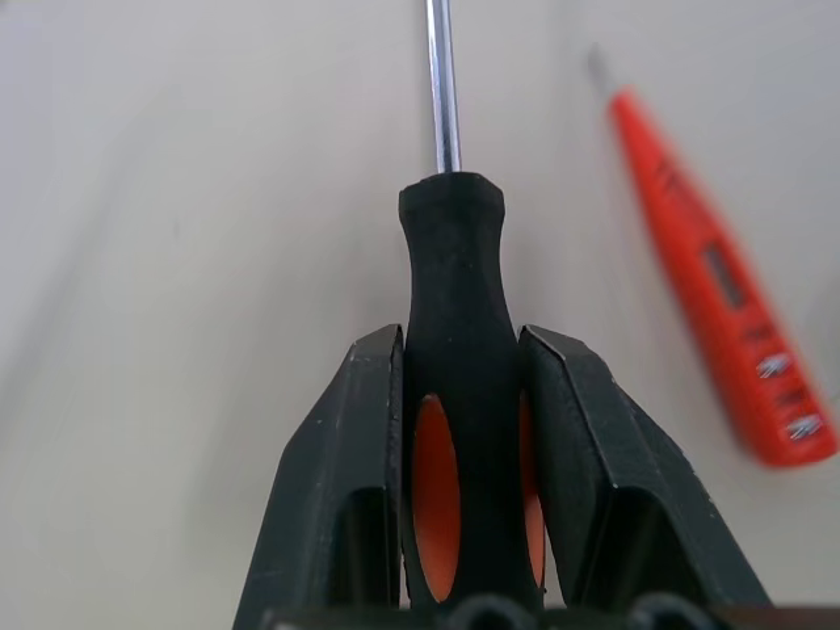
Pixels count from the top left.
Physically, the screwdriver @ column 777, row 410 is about 110 mm in length.
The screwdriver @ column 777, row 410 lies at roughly 106 mm from the camera.
